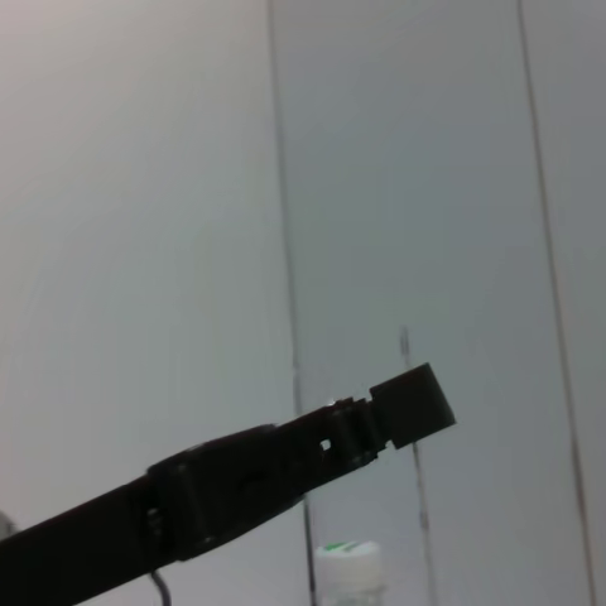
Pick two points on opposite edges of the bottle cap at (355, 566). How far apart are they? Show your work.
Actual span ≈ 2.9 cm
Edge pixels: (317, 570), (380, 565)
Span in pixels = sqrt((380 - 317)^2 + (570 - 565)^2) = 63 px
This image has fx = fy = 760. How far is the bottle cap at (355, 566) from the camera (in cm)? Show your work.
Distance = focal length * actual span / span in pixels = 760 * 2.9 / 63 = 35.0 cm
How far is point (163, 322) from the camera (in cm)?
83.0
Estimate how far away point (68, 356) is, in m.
0.773
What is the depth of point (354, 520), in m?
0.808
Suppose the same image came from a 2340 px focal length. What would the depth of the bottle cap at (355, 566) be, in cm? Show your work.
Distance = focal length * actual span / span in pixels = 2340 * 2.9 / 63 = 107.7 cm
